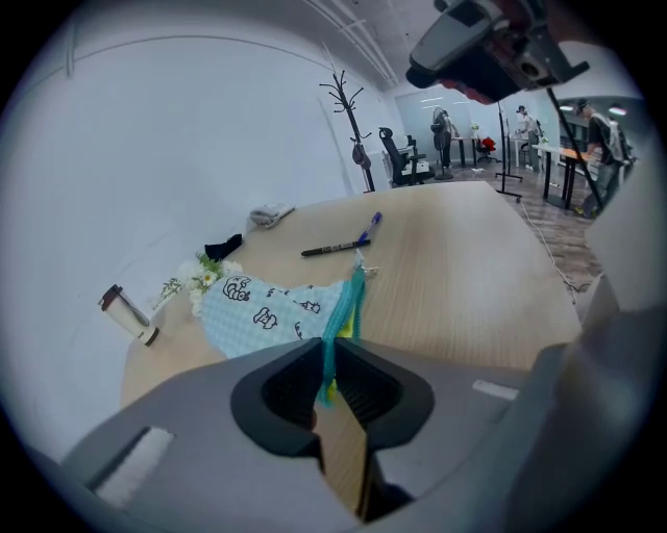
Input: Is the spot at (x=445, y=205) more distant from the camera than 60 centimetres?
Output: No.
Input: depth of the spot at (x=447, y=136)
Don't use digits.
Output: Two hundred thirty-eight centimetres.
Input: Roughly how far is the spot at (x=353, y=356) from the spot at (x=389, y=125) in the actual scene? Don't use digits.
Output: Four hundred seventy-five centimetres.
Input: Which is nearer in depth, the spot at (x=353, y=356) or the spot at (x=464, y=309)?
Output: The spot at (x=353, y=356).
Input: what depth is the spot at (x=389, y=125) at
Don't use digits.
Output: Two hundred ninety-seven centimetres.
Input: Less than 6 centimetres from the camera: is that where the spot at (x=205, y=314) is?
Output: No.
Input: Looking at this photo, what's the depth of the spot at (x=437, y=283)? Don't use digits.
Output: Sixteen centimetres.
